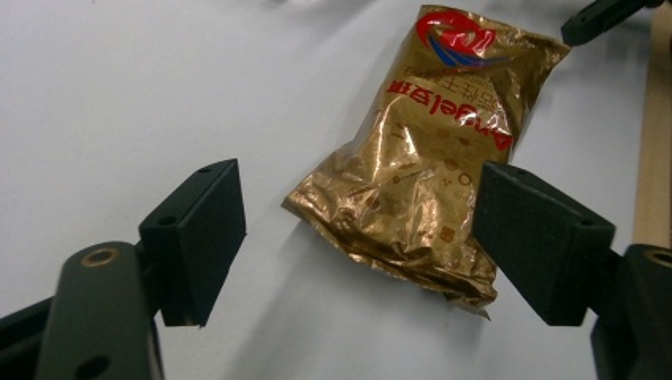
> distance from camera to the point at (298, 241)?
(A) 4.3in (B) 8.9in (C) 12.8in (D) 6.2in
(D)
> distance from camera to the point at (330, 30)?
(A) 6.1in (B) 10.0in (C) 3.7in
(B)
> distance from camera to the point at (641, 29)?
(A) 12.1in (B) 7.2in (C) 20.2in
(A)
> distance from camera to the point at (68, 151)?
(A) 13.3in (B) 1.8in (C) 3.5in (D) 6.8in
(D)
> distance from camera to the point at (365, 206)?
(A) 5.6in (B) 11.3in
(A)
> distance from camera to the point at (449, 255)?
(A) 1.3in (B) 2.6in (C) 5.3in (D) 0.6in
(C)
